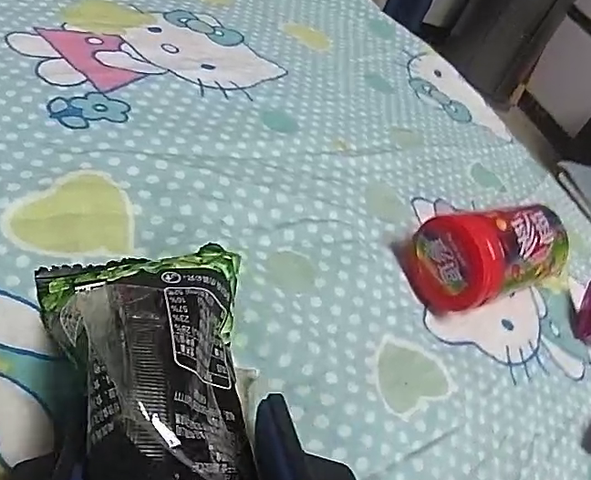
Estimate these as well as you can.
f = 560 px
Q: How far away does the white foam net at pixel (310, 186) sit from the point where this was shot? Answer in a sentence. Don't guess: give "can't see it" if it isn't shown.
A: can't see it
Q: What depth would a depth sensor at the camera report for the spot at (234, 346)? Tell me briefly.
A: Close to 143 millimetres.
Q: Distance, the spot at (539, 128) to the black-and-green snack packet at pixel (154, 381)? Answer in a sentence. Don't guess: give "can't see it" if it isn't shown.
A: It's about 2690 millimetres.
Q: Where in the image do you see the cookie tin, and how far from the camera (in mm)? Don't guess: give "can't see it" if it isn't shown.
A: can't see it
